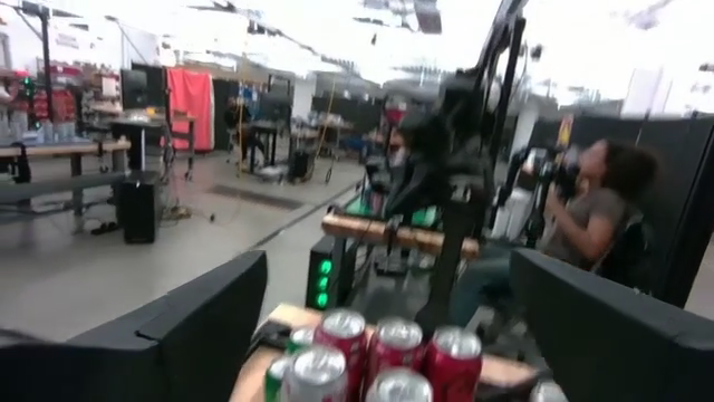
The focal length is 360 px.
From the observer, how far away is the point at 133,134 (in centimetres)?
354.8

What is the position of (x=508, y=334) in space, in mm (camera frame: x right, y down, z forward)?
(893, 782, 2156)

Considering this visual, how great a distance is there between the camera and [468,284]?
1.776 meters

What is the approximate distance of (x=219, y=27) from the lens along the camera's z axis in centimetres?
520.9

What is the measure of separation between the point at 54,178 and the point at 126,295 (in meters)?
1.472

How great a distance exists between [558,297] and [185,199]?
4.955m

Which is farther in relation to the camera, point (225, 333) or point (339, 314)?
point (339, 314)

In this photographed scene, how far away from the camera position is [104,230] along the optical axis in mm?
3346

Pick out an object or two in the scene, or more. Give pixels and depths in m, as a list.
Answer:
- person [590, 212]: 1.616 m

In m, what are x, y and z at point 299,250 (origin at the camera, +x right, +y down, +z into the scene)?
(-0.575, 0.450, 3.488)

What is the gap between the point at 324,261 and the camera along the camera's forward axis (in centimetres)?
224.4

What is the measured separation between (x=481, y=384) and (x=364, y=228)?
3.521ft

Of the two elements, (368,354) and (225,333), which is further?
(368,354)

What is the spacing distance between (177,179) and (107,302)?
3.319 metres

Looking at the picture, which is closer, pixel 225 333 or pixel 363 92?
pixel 225 333

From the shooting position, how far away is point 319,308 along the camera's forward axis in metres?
2.292

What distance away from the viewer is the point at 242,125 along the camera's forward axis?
18.967ft

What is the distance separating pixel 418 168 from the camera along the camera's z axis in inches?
18.24
